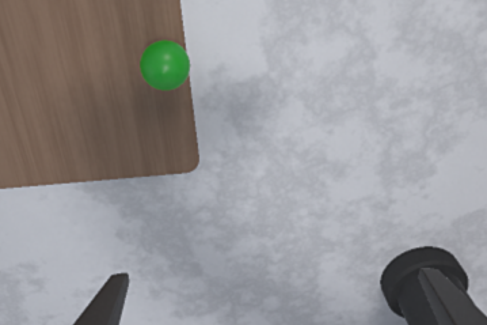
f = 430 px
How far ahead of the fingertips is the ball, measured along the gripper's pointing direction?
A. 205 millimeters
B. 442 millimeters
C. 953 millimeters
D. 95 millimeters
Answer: A.
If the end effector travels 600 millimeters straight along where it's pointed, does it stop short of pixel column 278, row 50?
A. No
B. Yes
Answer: A.
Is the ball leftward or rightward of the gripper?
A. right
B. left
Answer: B.
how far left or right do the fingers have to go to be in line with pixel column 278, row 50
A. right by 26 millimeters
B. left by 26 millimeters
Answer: A.
